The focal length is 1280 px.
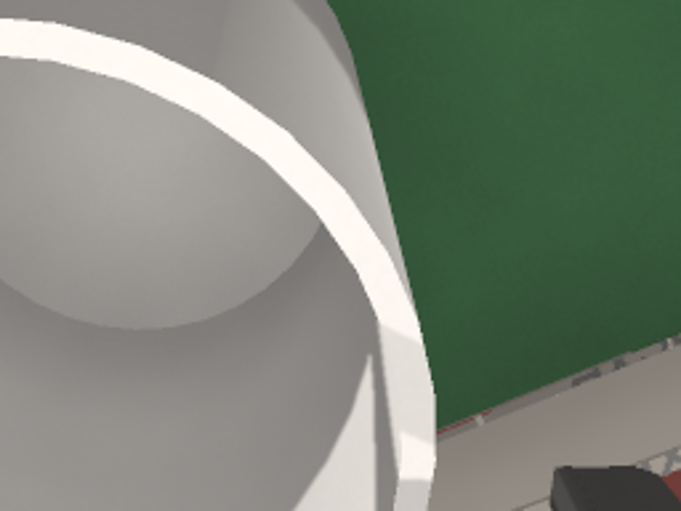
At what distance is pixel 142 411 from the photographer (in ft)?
0.65

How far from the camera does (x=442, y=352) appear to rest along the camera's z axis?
236 millimetres

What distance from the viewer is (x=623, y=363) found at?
0.24m

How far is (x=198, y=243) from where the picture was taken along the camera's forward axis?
0.729ft

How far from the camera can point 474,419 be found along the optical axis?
9.44 inches

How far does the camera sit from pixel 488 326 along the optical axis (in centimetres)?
23.5

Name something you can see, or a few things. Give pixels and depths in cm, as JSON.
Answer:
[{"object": "mug", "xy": [22, 355], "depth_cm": 20.5}]

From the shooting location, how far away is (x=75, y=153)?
215 millimetres

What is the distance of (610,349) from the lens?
0.24 meters
